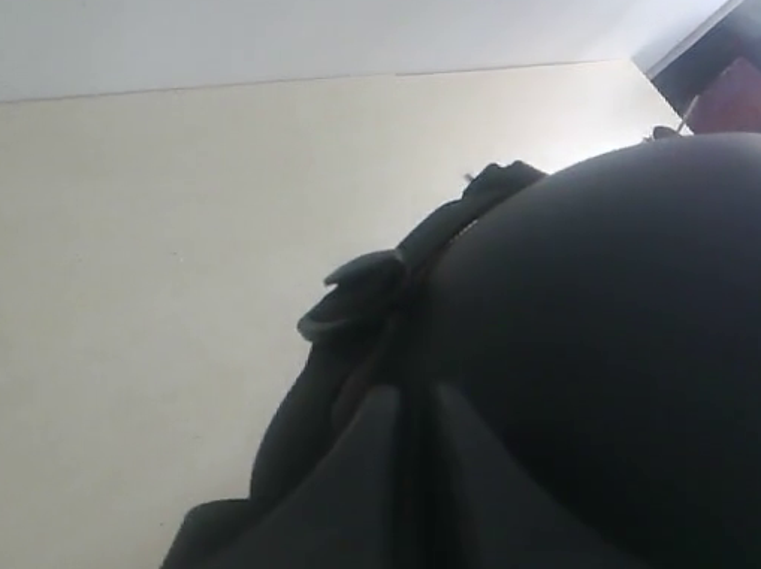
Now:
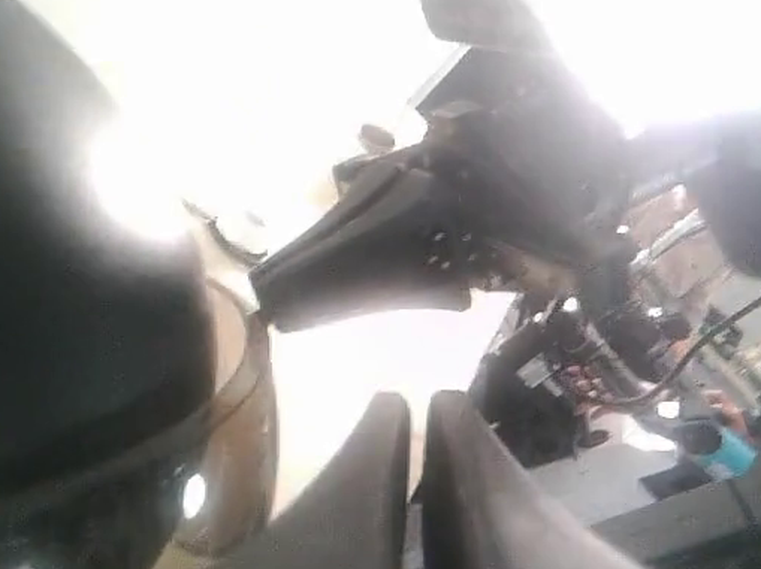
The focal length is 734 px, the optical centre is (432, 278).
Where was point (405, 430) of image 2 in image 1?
moved
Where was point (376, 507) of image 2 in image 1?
on the gripper
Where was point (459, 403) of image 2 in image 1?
moved
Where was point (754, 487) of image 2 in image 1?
out of view
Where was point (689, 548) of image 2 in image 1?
out of view
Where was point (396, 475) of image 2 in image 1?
on the gripper
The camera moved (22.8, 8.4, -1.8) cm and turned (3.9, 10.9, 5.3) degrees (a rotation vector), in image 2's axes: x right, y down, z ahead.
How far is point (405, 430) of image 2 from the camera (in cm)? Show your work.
Match in image 1: it moved, so can't triangulate
Estimated depth: about 10.0 cm
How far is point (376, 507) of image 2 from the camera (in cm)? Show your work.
Match in image 1: it moves with the camera, so can't triangulate
Estimated depth: about 7.9 cm
